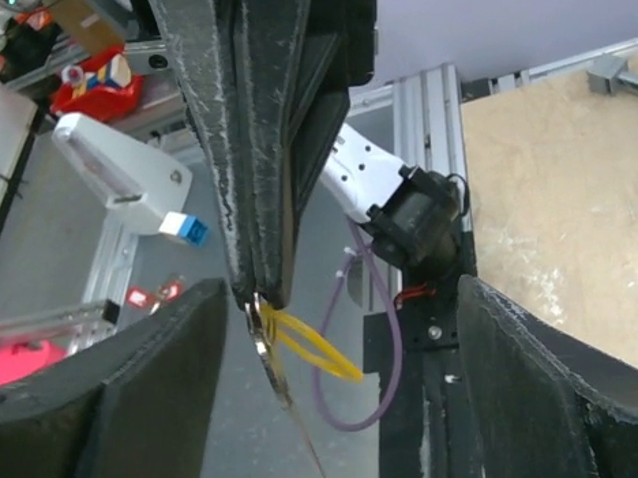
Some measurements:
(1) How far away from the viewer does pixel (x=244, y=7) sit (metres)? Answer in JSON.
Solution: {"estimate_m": 0.128}
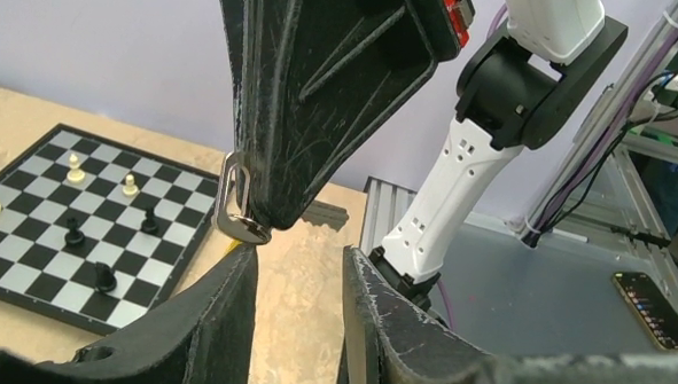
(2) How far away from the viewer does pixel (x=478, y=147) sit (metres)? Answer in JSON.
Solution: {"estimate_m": 0.483}
